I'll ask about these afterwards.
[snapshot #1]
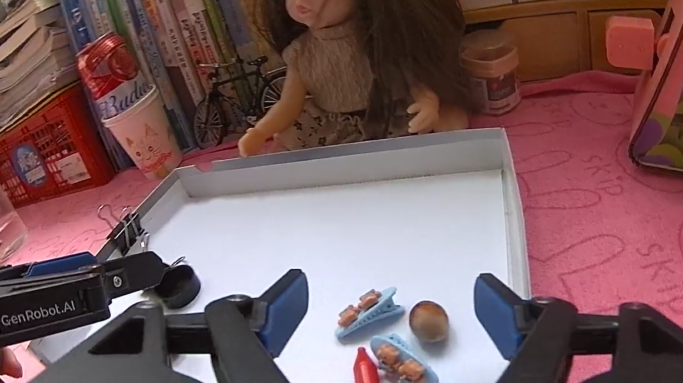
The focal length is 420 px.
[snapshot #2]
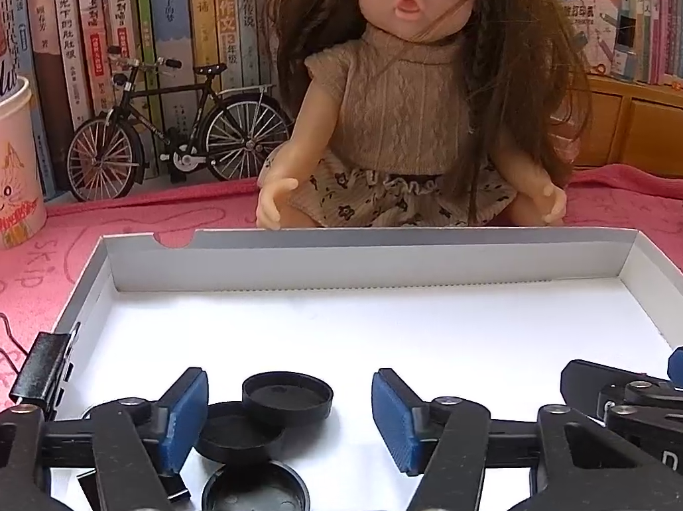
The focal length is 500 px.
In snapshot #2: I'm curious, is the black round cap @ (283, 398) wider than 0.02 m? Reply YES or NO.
YES
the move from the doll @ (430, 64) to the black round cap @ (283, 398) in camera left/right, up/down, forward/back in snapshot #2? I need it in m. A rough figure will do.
0.08 m left, 0.16 m down, 0.09 m back
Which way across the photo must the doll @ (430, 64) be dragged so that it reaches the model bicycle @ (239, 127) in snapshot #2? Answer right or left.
left
